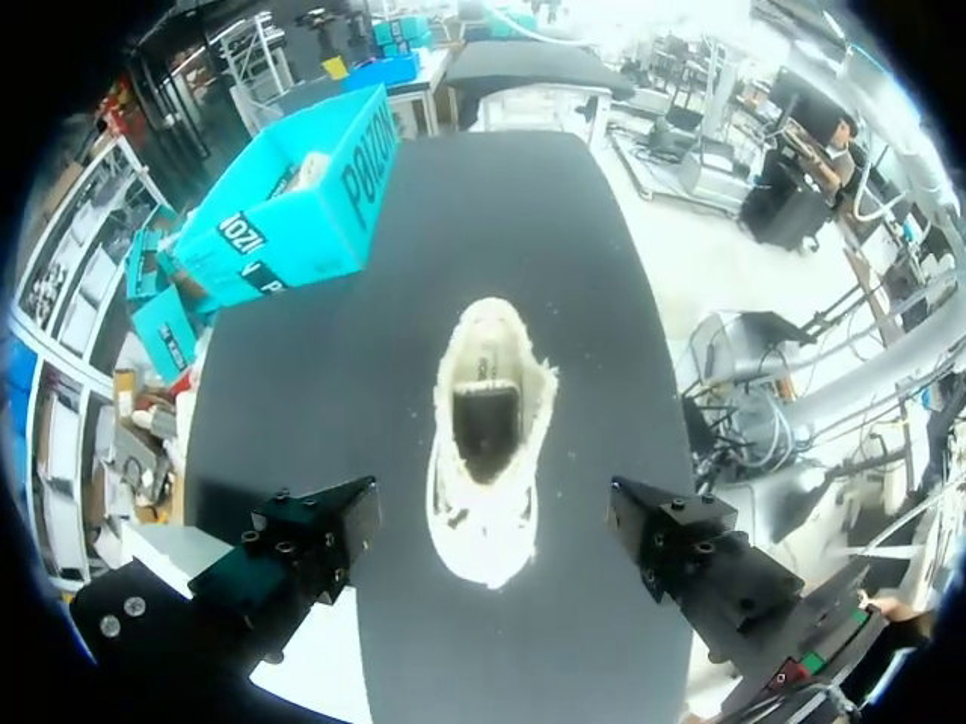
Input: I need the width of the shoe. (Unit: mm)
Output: 73 millimeters.
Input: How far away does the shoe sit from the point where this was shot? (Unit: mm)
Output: 245 millimeters.
